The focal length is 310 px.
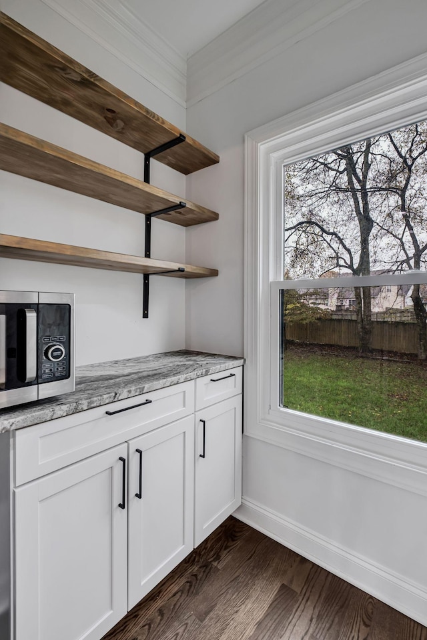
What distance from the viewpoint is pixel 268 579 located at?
1422mm

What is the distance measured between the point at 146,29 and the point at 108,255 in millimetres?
1376

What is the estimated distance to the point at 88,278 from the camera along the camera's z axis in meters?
1.55

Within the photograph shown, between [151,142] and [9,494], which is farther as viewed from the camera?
[151,142]

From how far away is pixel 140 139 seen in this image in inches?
64.2

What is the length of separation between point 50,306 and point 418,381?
1.46 m

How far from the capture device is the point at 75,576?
3.26 feet

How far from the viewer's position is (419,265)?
1.32m

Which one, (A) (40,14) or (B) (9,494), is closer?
(B) (9,494)

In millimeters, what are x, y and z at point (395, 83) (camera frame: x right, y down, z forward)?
(739, -964, 1268)

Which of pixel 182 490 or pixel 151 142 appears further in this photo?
pixel 151 142

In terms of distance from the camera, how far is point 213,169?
6.32 feet

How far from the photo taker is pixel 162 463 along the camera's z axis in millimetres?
1290

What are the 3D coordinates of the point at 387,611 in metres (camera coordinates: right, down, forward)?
(0.71, 1.20, 1.28)

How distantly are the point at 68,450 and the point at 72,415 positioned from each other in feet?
0.37

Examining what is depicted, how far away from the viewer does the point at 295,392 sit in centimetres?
167

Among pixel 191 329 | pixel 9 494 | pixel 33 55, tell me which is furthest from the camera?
pixel 191 329

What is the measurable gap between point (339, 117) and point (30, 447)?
1804 millimetres

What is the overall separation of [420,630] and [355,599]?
0.76ft

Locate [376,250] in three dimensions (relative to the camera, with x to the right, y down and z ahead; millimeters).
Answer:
(745, -318, 1425)

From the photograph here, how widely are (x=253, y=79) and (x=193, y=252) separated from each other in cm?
100

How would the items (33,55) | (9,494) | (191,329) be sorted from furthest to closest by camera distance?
1. (191,329)
2. (33,55)
3. (9,494)

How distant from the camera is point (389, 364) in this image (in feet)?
4.59
